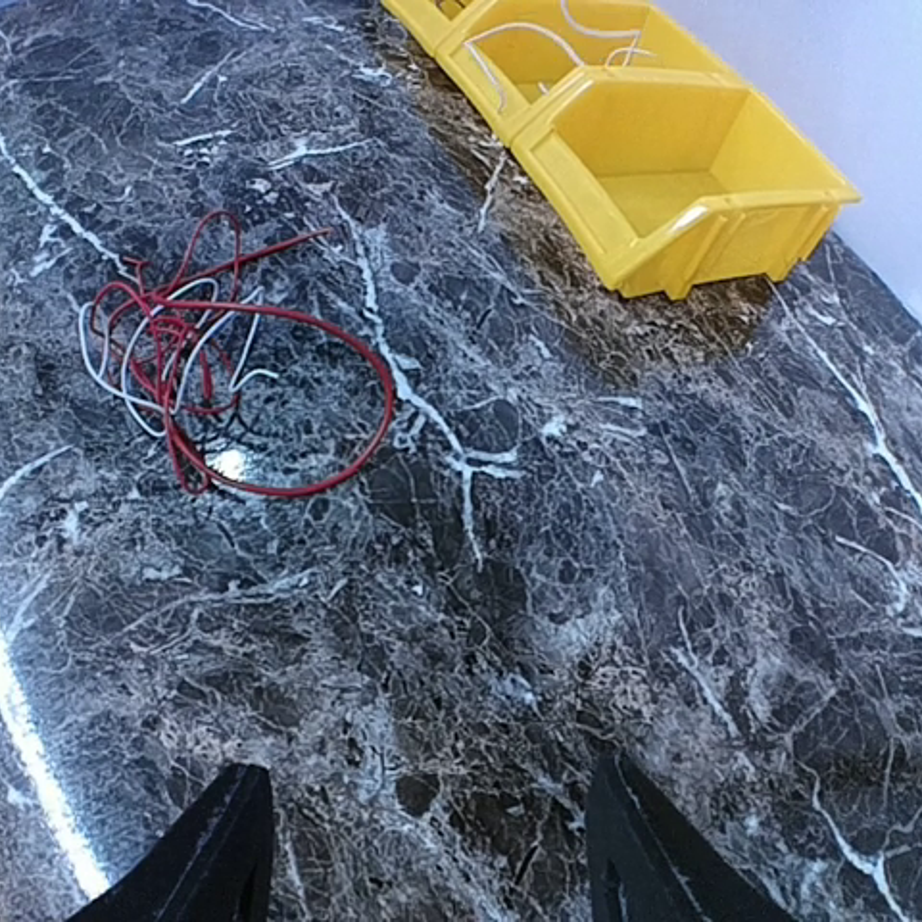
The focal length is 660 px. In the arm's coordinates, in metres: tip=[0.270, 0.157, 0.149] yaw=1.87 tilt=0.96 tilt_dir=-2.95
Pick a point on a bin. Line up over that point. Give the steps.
Bin: at (673, 173)
Spot straight below the gripper: (374, 797)
Error right in the picture ≈ 0.190 m
Error up in the picture ≈ 0.374 m
Picture right, in the arm's axes = (cos(yaw), sin(yaw)) = (cos(1.87), sin(1.87)) = (-0.295, 0.956)
Picture up, in the arm's axes = (-sin(yaw), cos(yaw)) = (-0.956, -0.295)
Move = error right * picture right + error up * picture up = 0.190 * (-0.295, 0.956) + 0.374 * (-0.956, -0.295) = (-0.414, 0.071) m
Target = tip + move = (0.270, 0.157) + (-0.414, 0.071) = (-0.144, 0.228) m
Distance to move = sqrt((-0.414)^2 + 0.071^2) = 0.420 m
Lined up before moving (within 0.02 m)? 0.420 >= 0.02, so no
